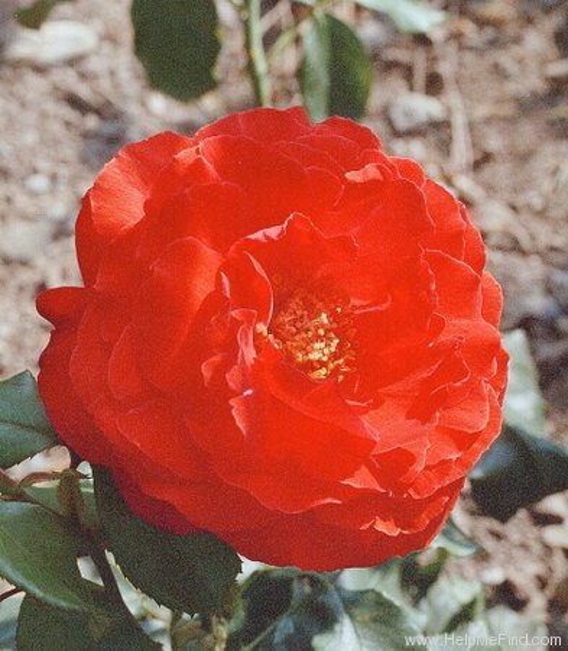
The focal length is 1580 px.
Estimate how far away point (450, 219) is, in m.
0.318
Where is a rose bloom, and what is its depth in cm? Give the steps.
Position in the image: (276, 339)
Endpoints: (94, 187), (458, 491)
Size in pixels = √((458 - 94)² + (491 - 187)²) = 474 px
True size ≈ 9.1 cm
Depth = focal length · true size / size in pixels = 1580 · 9.1 / 474 = 30.3 cm
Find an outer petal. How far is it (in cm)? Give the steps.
Position in the image: (120, 196)
Endpoints: (78, 259), (166, 132)
Size in pixels = √((166 - 78)² + (259 - 132)²) = 155 px
True size ≈ 3.0 cm
Depth = focal length · true size / size in pixels = 1580 · 3.0 / 155 = 30.6 cm
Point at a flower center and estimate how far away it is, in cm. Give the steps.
Position in the image: (314, 333)
Endpoints: (276, 285), (349, 372)
Size in pixels = √((349 - 276)² + (372 - 285)²) = 114 px
True size ≈ 2.3 cm
Depth = focal length · true size / size in pixels = 1580 · 2.3 / 114 = 31.9 cm
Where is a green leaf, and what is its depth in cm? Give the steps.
Position in the image: (177, 554)
Endpoints: (96, 499), (226, 599)
Size in pixels = √((226 - 96)² + (599 - 499)²) = 164 px
True size ≈ 3.3 cm
Depth = focal length · true size / size in pixels = 1580 · 3.3 / 164 = 31.8 cm
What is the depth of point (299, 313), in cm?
32.4
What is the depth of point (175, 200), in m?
0.297
